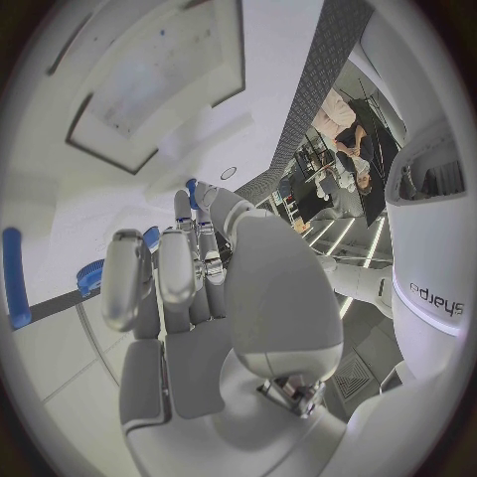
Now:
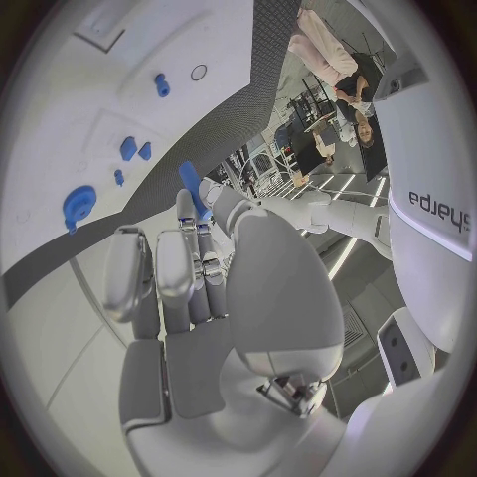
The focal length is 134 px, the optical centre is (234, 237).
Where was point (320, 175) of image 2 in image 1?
[320, 221]
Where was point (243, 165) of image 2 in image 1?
hidden
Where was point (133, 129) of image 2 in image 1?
[159, 220]
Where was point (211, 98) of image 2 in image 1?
[232, 186]
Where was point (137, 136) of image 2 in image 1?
[161, 224]
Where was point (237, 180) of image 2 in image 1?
hidden
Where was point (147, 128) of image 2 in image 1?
[171, 217]
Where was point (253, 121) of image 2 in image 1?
[264, 190]
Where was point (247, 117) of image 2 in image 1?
[260, 189]
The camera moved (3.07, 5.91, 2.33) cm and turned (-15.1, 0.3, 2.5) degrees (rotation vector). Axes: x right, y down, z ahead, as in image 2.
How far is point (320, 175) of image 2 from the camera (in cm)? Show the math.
In image 1: (320, 221)
Lens distortion: too large to triangulate
Depth by eye ≈ 378.6 cm
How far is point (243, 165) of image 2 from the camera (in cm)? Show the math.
In image 1: hidden, so can't triangulate
Depth by eye ≈ 71.6 cm
